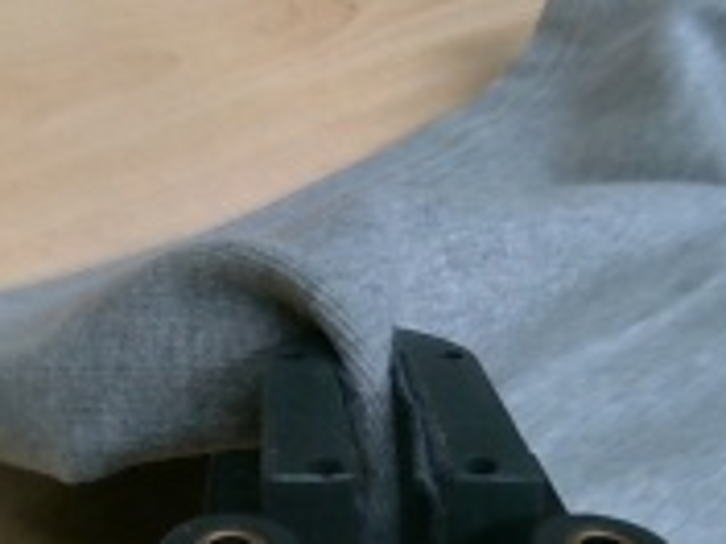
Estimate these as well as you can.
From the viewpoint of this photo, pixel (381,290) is 11.5 centimeters away.
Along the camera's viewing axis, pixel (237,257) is 10.3 centimeters out.
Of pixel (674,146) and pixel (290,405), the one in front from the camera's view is pixel (290,405).
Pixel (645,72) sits 21.7 centimeters from the camera.
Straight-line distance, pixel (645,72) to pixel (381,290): 12.9 centimeters.
